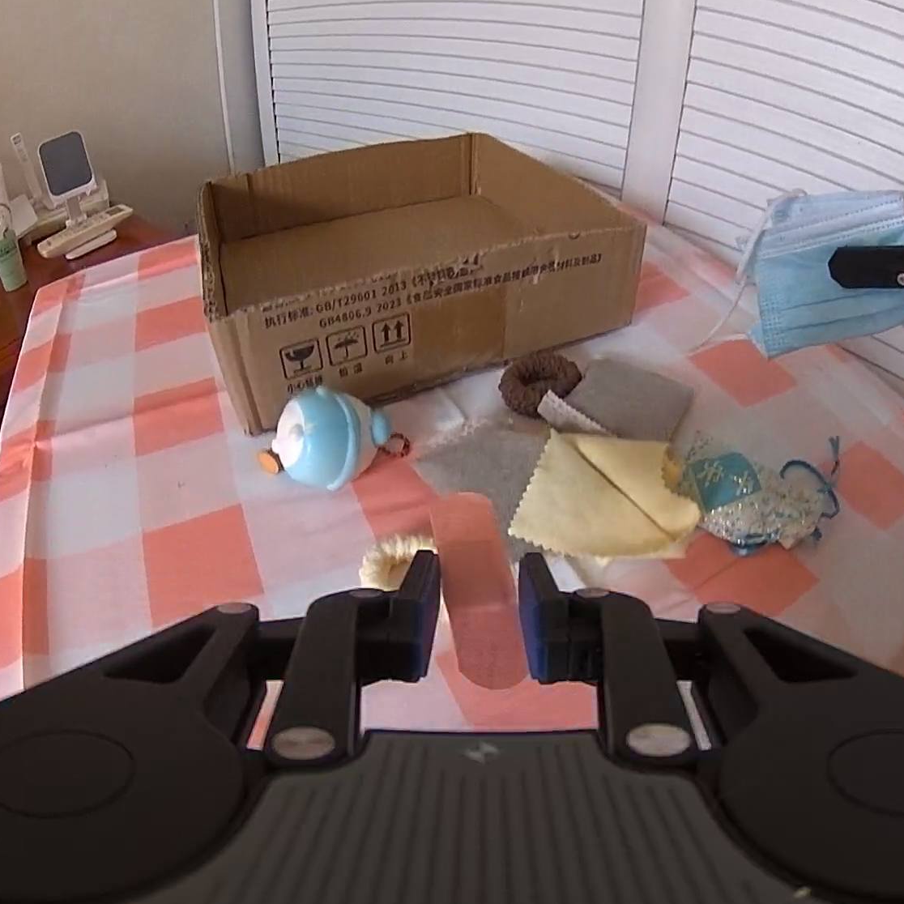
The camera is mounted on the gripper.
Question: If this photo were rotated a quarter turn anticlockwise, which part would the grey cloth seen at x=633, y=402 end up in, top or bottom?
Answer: top

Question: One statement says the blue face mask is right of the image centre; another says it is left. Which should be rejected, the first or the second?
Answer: the second

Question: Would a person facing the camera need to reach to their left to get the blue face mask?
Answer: yes

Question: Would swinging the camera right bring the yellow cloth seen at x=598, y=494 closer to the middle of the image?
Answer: yes

